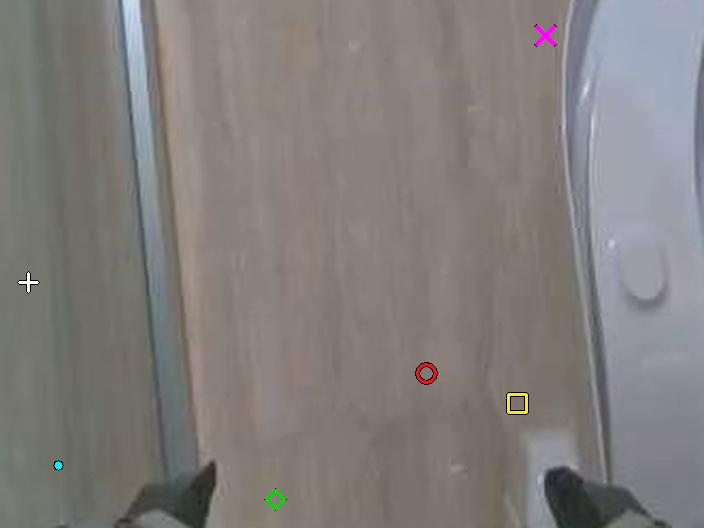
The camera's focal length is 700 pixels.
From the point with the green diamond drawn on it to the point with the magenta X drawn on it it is 53 centimeters.
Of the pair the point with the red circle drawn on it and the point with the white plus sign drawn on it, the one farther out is the point with the red circle drawn on it.
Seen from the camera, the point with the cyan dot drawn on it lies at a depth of 58 centimeters.
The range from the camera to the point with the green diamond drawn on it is 83 centimeters.
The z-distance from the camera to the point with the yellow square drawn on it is 82 centimeters.
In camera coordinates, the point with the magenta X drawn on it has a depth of 84 centimeters.
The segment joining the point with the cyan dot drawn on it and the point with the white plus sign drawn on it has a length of 12 centimeters.
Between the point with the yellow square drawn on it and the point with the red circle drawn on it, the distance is 11 centimeters.
